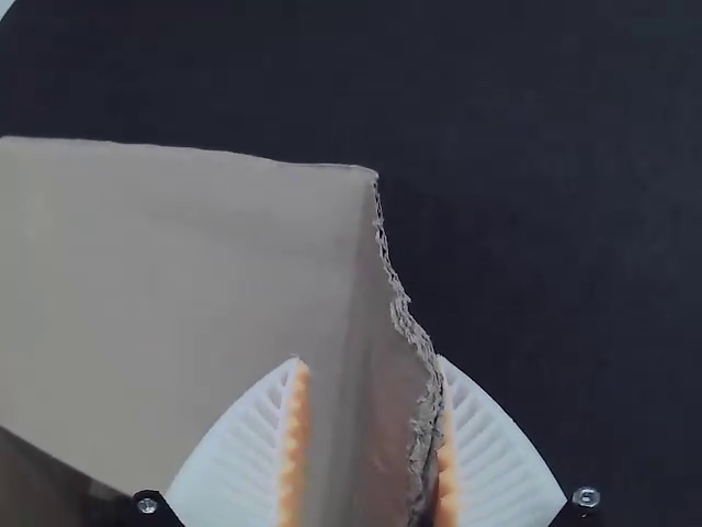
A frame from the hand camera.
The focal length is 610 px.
camera range to the point at (387,123) (inches):
13.5
the point at (387,123) to the point at (269,139) straight line (inches):
2.9
the point at (354,45) to the point at (642,374) dist (inches):
10.5
the point at (513,313) distance to camera (inches):
11.3
the point at (354,45) or the point at (642,374) nearer camera:
point at (642,374)
lens-to-point at (646,303) distance (inches):
10.7
